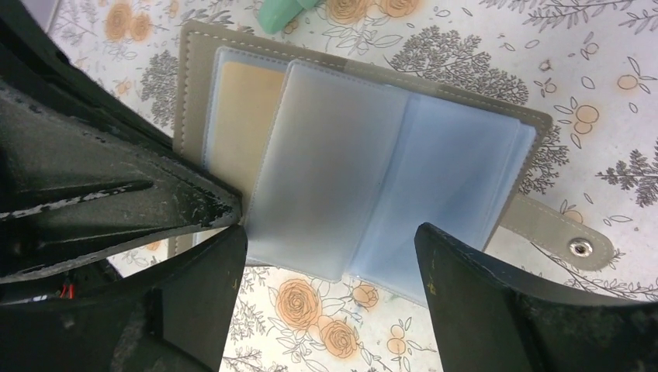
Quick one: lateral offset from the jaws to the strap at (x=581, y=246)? 5.6 inches to the right
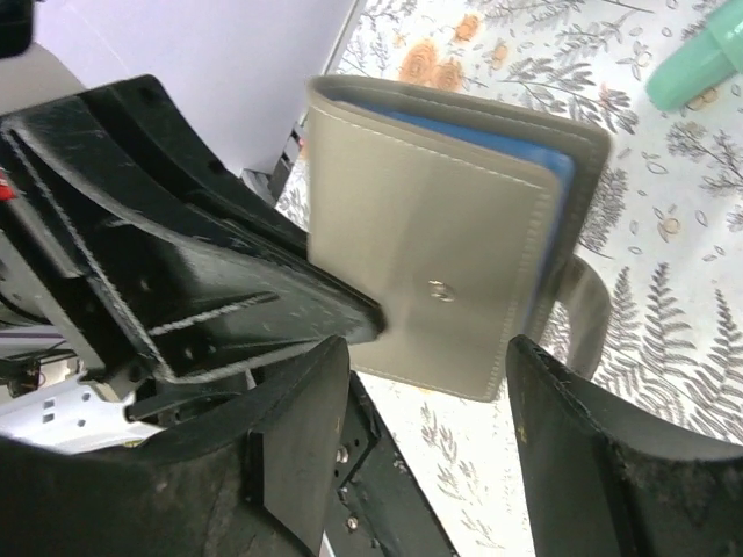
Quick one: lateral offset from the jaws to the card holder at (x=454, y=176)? 0.3 inches to the right
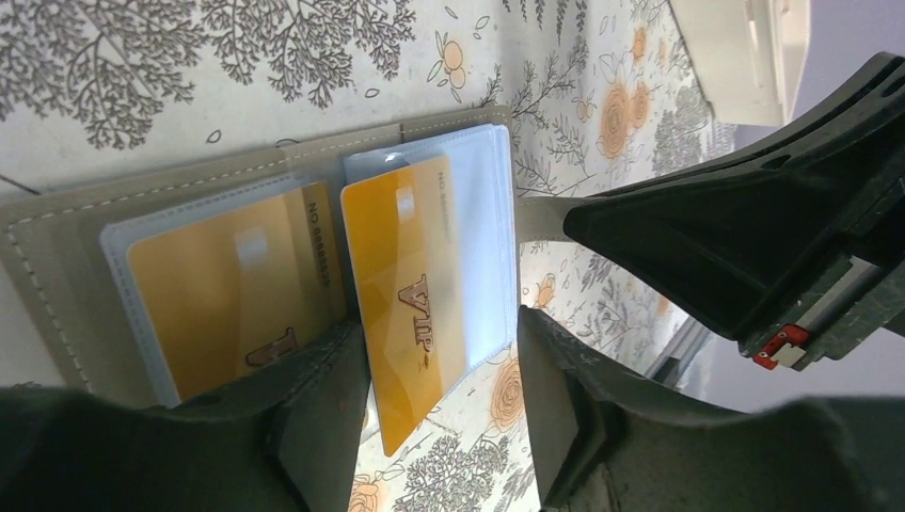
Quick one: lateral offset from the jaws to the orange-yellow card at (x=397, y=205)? 0.6 inches to the left
